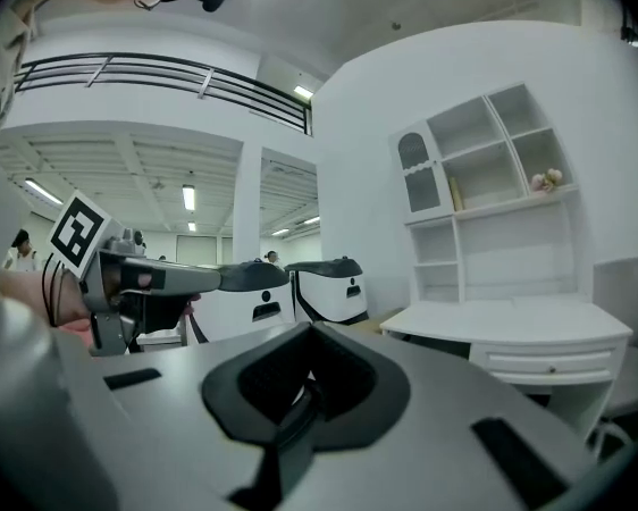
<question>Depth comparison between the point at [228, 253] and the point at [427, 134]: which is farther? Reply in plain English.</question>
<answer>the point at [228, 253]</answer>
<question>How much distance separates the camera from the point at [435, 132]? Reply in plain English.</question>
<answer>Roughly 2.9 feet.</answer>
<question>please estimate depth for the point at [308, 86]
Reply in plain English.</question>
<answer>Close to 9.5 feet.</answer>
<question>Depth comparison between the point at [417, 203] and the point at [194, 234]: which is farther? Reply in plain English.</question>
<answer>The point at [194, 234] is deeper.</answer>
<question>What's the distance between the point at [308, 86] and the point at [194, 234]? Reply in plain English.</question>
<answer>Best guess: 17.4 feet.</answer>
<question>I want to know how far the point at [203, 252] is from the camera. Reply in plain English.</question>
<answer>15.8 feet from the camera.</answer>
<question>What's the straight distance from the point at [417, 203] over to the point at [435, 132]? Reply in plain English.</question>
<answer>Close to 1.9 feet.</answer>
